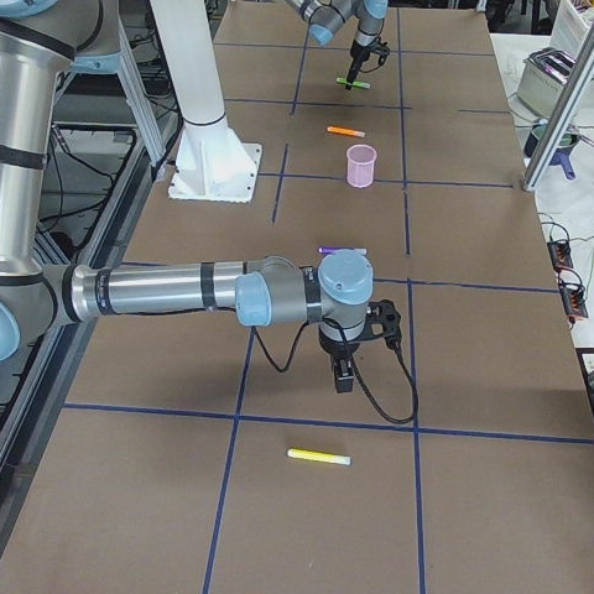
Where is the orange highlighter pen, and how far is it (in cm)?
(332, 129), 161.2 cm
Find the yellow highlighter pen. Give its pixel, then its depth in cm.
(300, 454), 97.0 cm
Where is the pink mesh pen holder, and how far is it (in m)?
(360, 167), 1.417 m
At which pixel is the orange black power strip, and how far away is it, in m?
(573, 296), 1.294 m
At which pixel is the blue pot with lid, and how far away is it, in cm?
(569, 139), 163.4 cm
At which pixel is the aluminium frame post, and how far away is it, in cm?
(579, 79), 113.0 cm
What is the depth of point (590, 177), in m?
1.640
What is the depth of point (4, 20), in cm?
50.4
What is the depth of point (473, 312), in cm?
118.7
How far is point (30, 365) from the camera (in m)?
1.881
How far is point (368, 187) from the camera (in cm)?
145.3
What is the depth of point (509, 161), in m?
1.523
